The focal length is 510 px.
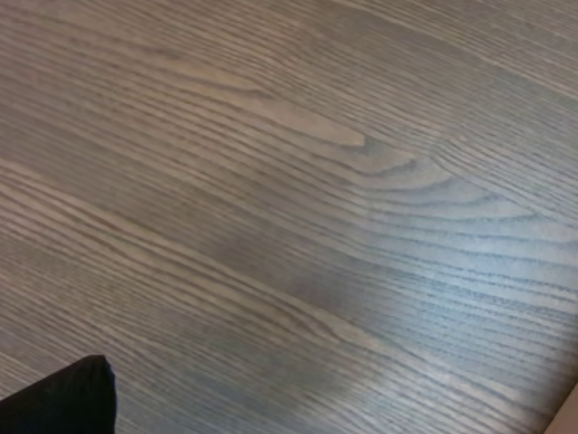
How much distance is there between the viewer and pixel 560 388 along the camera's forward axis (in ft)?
1.05

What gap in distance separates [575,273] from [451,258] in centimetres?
8.8

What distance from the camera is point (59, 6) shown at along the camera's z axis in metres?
0.39

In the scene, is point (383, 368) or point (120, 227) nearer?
point (383, 368)

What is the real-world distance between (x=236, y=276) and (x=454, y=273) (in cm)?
15.0

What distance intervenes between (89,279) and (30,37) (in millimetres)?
180

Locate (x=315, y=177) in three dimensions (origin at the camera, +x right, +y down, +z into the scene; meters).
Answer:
(0.019, -0.028, 0.355)

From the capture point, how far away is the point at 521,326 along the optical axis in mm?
328

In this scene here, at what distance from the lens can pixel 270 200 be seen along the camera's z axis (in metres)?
0.36

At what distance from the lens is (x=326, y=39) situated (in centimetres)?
36.5

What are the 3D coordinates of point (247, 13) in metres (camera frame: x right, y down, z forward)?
(-0.030, -0.149, 0.373)

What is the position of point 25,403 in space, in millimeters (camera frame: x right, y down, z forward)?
(-38, 27, 80)

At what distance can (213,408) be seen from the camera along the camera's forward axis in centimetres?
34.7

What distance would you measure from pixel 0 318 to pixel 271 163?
208mm

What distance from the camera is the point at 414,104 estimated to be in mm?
352

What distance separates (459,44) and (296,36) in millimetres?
120

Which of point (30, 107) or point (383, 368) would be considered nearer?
point (383, 368)

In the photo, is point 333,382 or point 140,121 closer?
point 333,382

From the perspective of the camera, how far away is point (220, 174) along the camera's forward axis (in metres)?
0.36

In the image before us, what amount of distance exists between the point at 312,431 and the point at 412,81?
0.25 m

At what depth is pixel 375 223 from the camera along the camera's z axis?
347 millimetres
